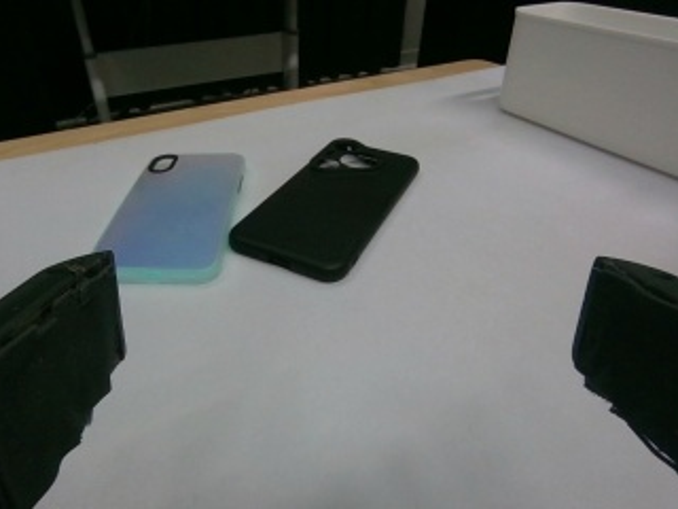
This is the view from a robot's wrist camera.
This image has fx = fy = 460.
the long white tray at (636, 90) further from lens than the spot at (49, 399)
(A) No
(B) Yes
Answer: (B) Yes
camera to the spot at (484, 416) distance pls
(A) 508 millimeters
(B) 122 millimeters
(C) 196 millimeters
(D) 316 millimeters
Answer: (C) 196 millimeters
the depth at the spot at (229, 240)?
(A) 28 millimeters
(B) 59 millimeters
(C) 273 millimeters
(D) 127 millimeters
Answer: (C) 273 millimeters
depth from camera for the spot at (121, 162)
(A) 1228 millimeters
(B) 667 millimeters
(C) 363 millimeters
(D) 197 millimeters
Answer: (C) 363 millimeters
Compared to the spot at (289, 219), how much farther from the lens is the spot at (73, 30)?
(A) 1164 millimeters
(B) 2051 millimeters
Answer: (A) 1164 millimeters
